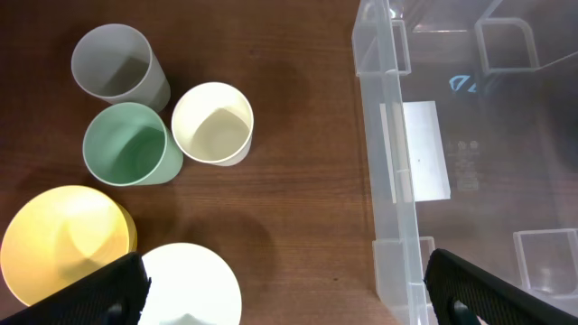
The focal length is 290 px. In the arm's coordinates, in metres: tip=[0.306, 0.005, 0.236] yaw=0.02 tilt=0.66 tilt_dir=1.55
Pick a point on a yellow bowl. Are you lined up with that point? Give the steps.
Yellow bowl: at (70, 233)
Spot straight below the gripper: (282, 237)
Error right in the image ≈ -0.237 m
Error up in the image ≈ 0.002 m
Image right, in the arm's axes = (cos(yaw), sin(yaw)) = (cos(0.02), sin(0.02)) = (1.000, 0.020)
Image up, in the arm's axes = (-sin(yaw), cos(yaw)) = (-0.020, 1.000)
Move = error right * image right + error up * image up = -0.237 * (1.000, 0.020) + 0.002 * (-0.020, 1.000) = (-0.237, -0.003) m
Target = tip + move = (0.306, 0.005) + (-0.237, -0.003) = (0.069, 0.002) m
Length of the move = sqrt((-0.237)^2 + (-0.003)^2) = 0.237 m
Lined up (within 0.02 m)? 0.237 >= 0.02, so no
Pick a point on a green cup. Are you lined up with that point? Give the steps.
Green cup: at (131, 153)
Spot straight below the gripper: (282, 237)
Error right in the image ≈ -0.173 m
Error up in the image ≈ 0.091 m
Image right, in the arm's axes = (cos(yaw), sin(yaw)) = (cos(0.02), sin(0.02)) = (1.000, 0.020)
Image up, in the arm's axes = (-sin(yaw), cos(yaw)) = (-0.020, 1.000)
Move = error right * image right + error up * image up = -0.173 * (1.000, 0.020) + 0.091 * (-0.020, 1.000) = (-0.175, 0.088) m
Target = tip + move = (0.306, 0.005) + (-0.175, 0.088) = (0.131, 0.093) m
Length of the move = sqrt((-0.175)^2 + 0.088^2) = 0.196 m
Lined up (within 0.02 m)? 0.196 >= 0.02, so no
